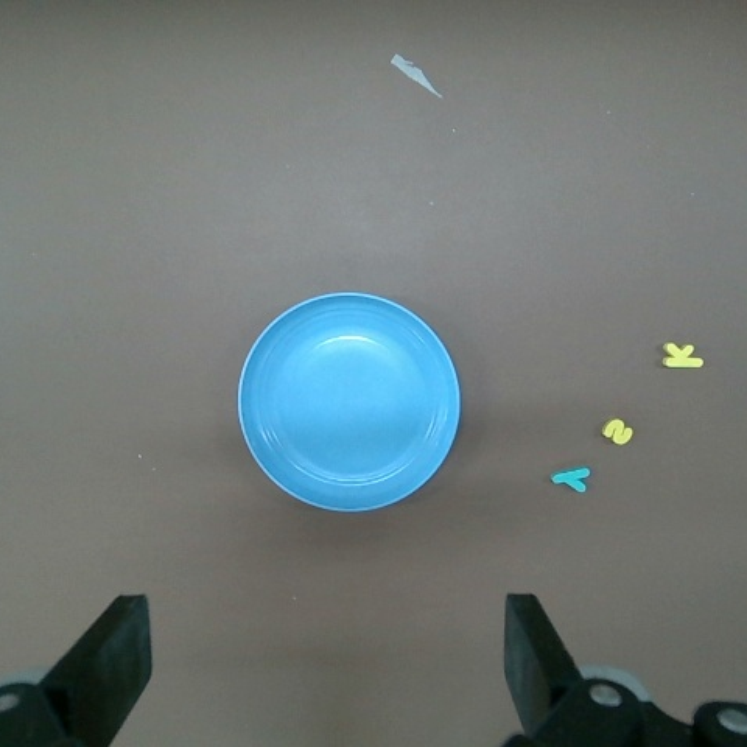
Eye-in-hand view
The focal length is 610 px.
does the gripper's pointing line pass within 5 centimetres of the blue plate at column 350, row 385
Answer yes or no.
yes
